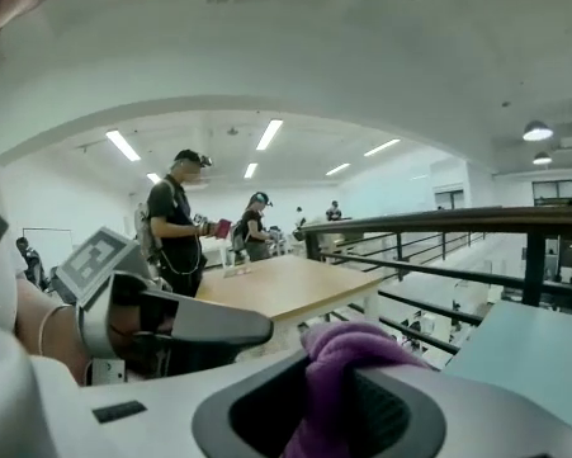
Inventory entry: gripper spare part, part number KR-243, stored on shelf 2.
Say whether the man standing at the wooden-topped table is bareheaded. No, he isn't.
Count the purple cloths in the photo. There is one purple cloth.
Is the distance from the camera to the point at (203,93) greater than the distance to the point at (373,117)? no
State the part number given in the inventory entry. The part number is KR-243.
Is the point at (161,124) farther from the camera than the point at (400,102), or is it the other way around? point at (161,124)
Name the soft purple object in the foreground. It is a piece of cloth.
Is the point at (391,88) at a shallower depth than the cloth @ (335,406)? no
